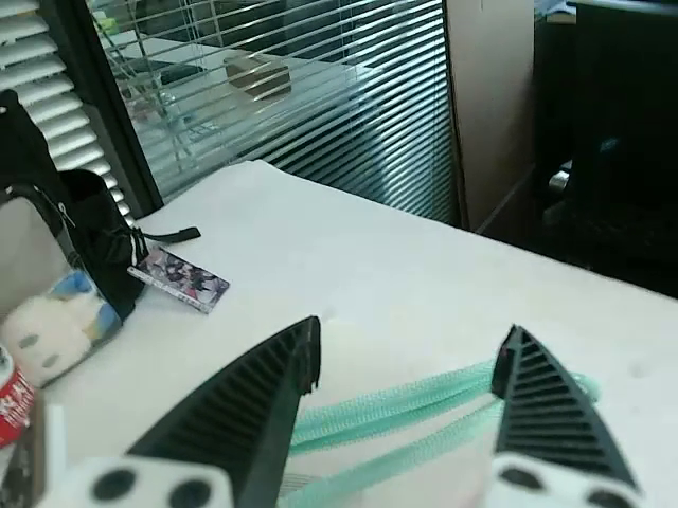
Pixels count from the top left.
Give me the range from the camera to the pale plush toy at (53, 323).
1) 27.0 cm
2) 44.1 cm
2
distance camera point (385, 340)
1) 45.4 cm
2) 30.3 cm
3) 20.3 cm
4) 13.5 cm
1
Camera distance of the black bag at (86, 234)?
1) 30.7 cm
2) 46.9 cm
2
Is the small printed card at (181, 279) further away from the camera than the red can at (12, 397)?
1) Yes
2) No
1
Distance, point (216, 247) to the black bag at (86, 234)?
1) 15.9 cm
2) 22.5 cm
1
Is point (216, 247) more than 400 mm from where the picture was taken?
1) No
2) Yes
2
